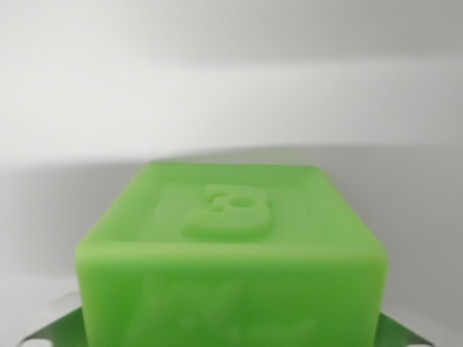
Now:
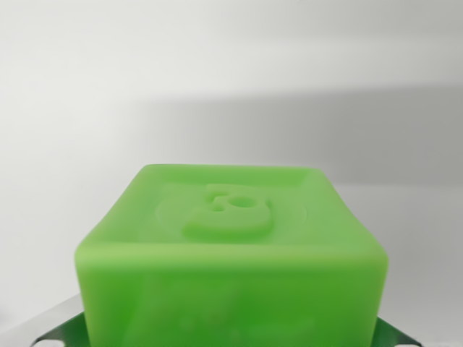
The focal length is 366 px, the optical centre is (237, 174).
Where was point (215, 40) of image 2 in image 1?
[150, 30]
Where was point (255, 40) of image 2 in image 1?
[233, 26]
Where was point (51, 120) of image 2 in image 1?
out of view
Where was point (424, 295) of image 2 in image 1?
out of view
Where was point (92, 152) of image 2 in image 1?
out of view
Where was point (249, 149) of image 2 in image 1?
hidden
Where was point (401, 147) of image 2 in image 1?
out of view
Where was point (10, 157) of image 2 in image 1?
out of view
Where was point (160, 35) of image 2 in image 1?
[34, 22]
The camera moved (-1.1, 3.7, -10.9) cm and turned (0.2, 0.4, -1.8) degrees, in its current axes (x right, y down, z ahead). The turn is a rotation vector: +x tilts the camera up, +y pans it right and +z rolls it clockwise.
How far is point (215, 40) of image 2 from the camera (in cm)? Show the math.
In image 1: (150, 30)
Lens distortion: small
Without the rotation = (150, 30) rotated by (-0.2, -0.4, 1.8) degrees = (152, 29)
Parallax in x = 152 - 215 = -63 px
Pixels from centre = 152 - 237 = -85 px
Depth = (focal length · move right - pixels from centre · move ahead) / parallax = (366 · (-1.1) - (-85) · (-10.9)) / (-63) = (-402.6 - 926.5) / (-63) = -1329.1 / (-63) = 21.1 cm
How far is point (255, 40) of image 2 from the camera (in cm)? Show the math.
In image 1: (233, 26)
Lens distortion: small
Without the rotation = (233, 26) rotated by (-0.2, -0.4, 1.8) degrees = (235, 27)
Parallax in x = 235 - 255 = -20 px
Pixels from centre = 235 - 237 = -2 px
Depth = (focal length · move right - pixels from centre · move ahead) / parallax = (366 · (-1.1) - (-2) · (-10.9)) / (-20) = (-402.6 - 21.8) / (-20) = -424.4 / (-20) = 21.2 cm
